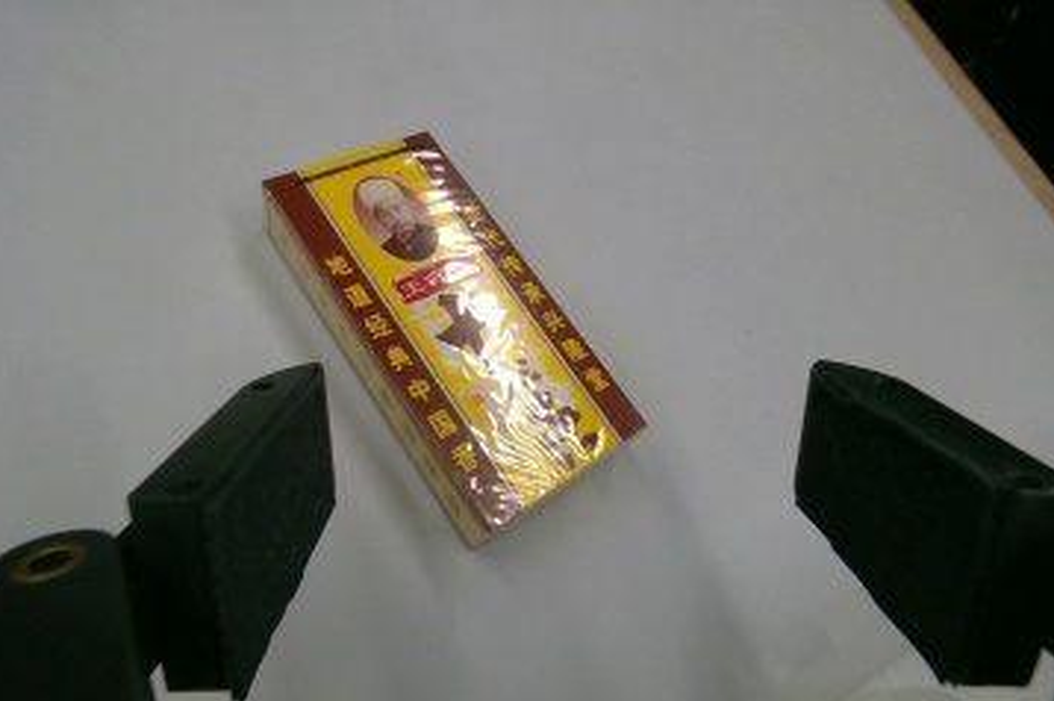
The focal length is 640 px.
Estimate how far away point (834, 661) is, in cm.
19.7
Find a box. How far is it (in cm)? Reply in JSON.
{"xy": [501, 402], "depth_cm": 17.6}
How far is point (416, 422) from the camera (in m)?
0.166
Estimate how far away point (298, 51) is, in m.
0.244
